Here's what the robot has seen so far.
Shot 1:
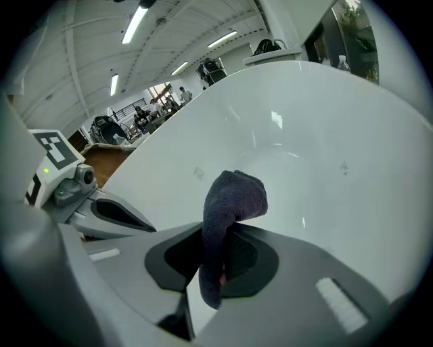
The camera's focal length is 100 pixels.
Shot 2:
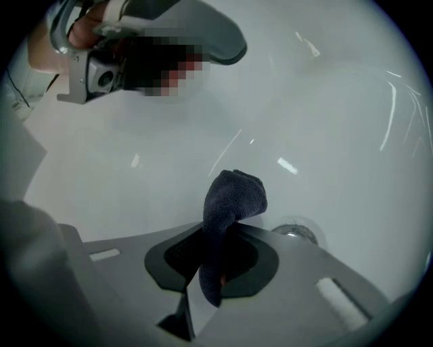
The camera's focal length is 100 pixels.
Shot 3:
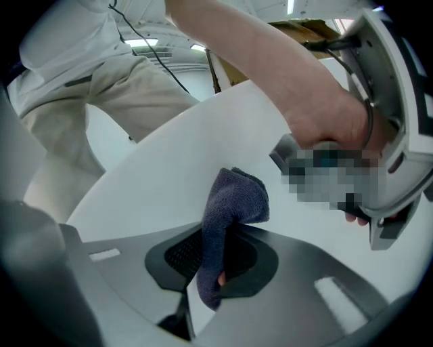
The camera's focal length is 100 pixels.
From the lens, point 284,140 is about nine centimetres away.
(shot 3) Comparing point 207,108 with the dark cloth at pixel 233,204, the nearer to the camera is the dark cloth at pixel 233,204.
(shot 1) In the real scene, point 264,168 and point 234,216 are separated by fifty-five centimetres, point to point.
